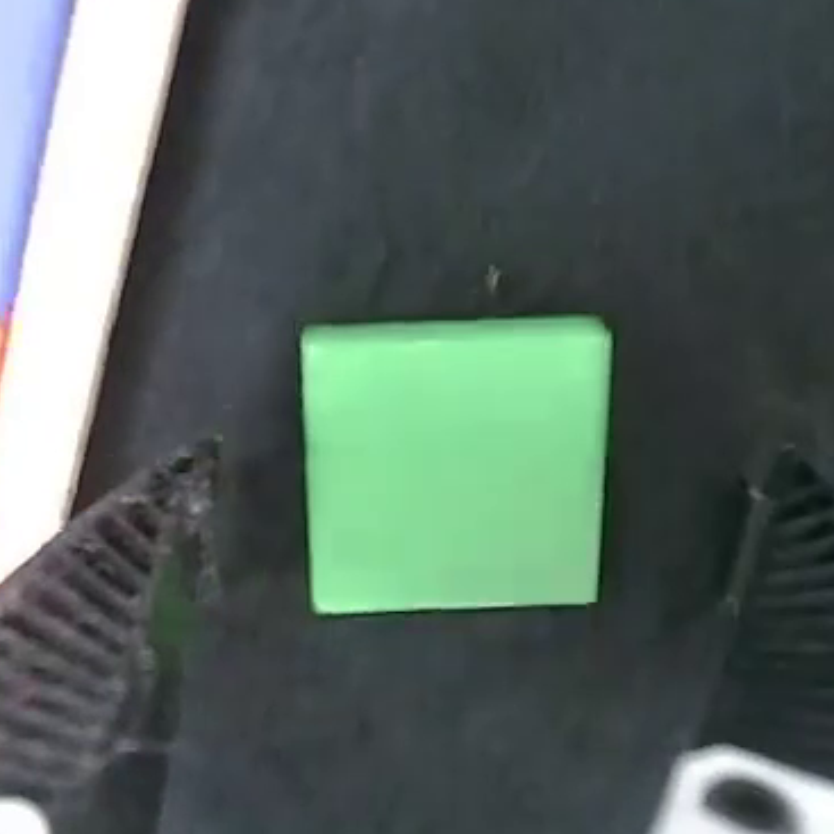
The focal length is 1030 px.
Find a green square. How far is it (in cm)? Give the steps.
Pixel: (457, 462)
Endpoints: (306, 471), (605, 459)
Span in pixels = sqrt((605 - 306)^2 + (471 - 459)^2) = 299 px
Real span: about 3.6 cm
Distance from the camera = focal length * real span / span in pixels = 1030 * 3.6 / 299 = 12.4 cm
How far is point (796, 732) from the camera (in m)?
0.084
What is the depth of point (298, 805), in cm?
15.1
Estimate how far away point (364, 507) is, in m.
0.126
